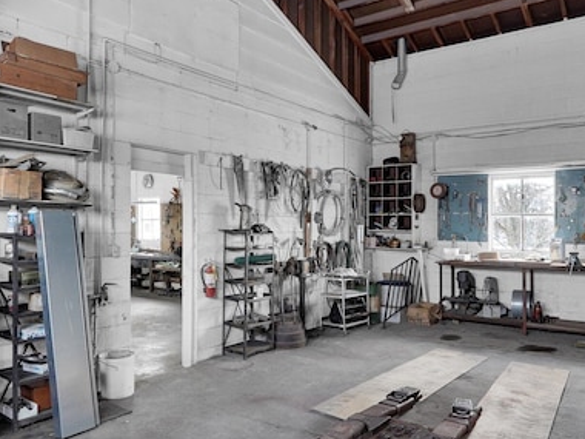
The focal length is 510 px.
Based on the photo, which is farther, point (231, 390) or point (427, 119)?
point (427, 119)

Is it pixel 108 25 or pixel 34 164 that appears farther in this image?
pixel 108 25

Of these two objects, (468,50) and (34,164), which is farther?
(468,50)

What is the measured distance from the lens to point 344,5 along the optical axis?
8.18 meters

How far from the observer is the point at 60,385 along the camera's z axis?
3.32m

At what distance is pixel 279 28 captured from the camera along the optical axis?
694cm

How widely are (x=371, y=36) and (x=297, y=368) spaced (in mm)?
5936

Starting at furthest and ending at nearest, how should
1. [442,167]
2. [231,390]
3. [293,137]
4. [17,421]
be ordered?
[442,167]
[293,137]
[231,390]
[17,421]

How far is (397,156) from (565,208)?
2645 millimetres

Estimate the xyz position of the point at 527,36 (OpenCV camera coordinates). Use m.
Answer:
(3.38, -2.63, 7.88)

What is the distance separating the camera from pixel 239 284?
573 cm

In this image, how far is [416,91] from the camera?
8.76 m

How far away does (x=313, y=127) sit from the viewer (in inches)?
297

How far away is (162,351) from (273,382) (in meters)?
1.74

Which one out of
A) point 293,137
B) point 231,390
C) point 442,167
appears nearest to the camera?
point 231,390

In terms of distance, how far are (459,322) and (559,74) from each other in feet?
12.4

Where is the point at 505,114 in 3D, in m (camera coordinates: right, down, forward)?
(3.14, -1.53, 7.95)

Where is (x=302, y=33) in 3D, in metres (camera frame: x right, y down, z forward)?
(0.12, -2.62, 7.45)

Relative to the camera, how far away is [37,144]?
366 cm

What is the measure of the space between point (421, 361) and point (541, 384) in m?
1.19

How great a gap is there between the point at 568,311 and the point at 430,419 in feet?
14.7

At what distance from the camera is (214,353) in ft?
18.4

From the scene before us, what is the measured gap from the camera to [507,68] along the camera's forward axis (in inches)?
316
